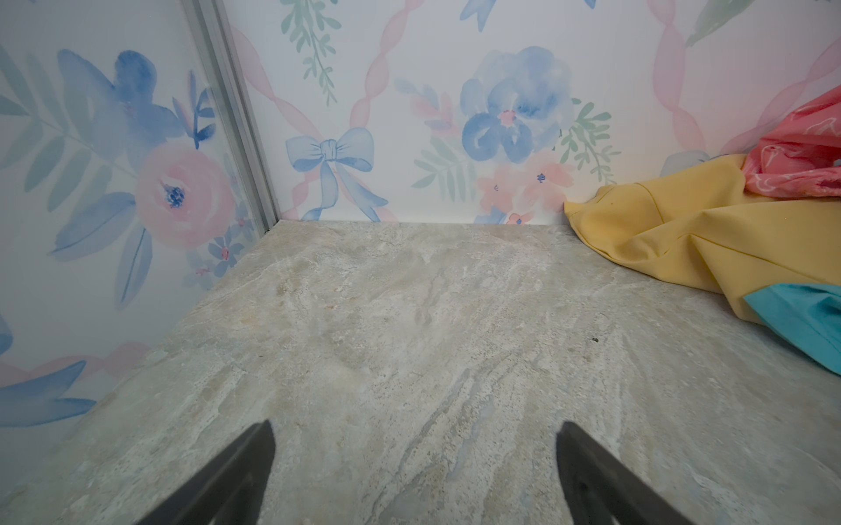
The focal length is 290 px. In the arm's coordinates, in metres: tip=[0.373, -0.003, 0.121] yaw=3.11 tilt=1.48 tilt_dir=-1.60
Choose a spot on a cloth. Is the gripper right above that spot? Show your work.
Cloth: at (681, 226)
Going straight down, the gripper lands: below the image
Error right in the image ≈ 0.288 m
Error up in the image ≈ 0.230 m
Image right, in the arm's axes = (cos(yaw), sin(yaw)) = (cos(3.11), sin(3.11)) = (-1.000, 0.032)
Image up, in the arm's axes = (-sin(yaw), cos(yaw)) = (-0.032, -1.000)
Move = error right * image right + error up * image up = 0.288 * (-1.000, 0.032) + 0.230 * (-0.032, -1.000) = (-0.295, -0.221) m
Target = tip + move = (0.373, -0.003) + (-0.295, -0.221) = (0.078, -0.224) m
Distance to move = sqrt((-0.295)^2 + (-0.221)^2) = 0.369 m
Lined up (within 0.02 m)? 0.369 >= 0.02, so no
